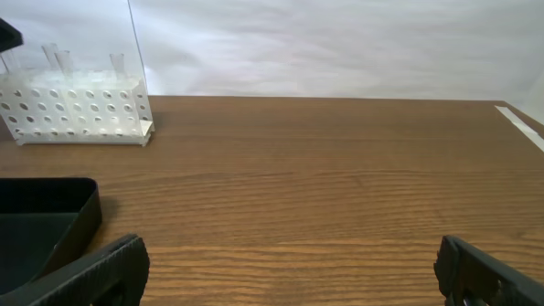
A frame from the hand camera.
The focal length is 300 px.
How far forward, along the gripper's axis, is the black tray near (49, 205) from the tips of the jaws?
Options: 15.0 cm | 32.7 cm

15.0 cm

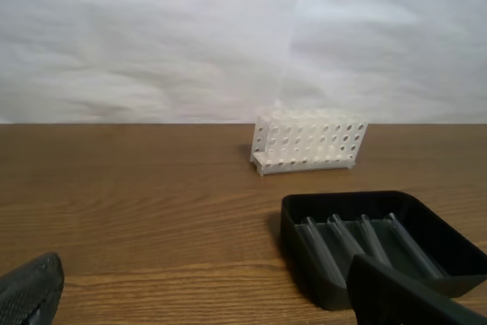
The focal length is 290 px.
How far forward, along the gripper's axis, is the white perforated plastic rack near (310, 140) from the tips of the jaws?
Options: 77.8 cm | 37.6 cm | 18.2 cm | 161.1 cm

37.6 cm

